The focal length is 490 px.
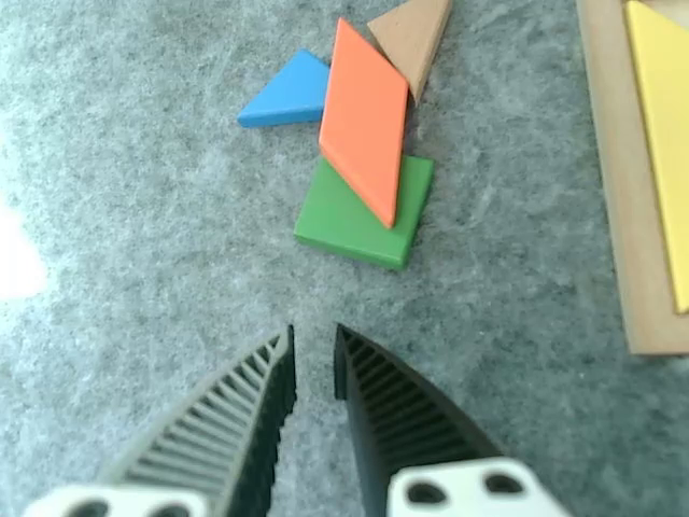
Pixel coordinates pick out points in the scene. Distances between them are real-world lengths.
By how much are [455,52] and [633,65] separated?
4.8 centimetres

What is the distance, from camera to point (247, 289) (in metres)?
0.143

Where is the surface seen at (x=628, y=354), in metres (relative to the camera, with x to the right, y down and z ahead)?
(0.076, 0.026, 0.127)

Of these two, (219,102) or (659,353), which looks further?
(219,102)

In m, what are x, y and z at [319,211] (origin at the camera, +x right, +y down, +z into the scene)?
(-0.004, -0.012, 0.139)

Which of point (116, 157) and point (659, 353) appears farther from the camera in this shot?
point (116, 157)

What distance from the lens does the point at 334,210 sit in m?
0.139

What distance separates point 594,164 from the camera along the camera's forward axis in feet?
0.452

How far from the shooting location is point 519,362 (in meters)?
0.130

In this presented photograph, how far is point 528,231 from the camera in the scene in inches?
5.34

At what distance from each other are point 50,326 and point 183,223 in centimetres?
5.2

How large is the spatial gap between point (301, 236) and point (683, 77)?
0.364 ft

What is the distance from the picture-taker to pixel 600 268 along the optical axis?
0.132 metres

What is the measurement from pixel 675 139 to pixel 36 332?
0.190m

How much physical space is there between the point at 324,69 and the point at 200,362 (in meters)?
0.095

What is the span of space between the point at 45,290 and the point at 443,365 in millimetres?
122

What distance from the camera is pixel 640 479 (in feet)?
0.401

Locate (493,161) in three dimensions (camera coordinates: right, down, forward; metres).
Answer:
(0.046, -0.026, 0.140)

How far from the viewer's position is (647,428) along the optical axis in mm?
124

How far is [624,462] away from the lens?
0.123m
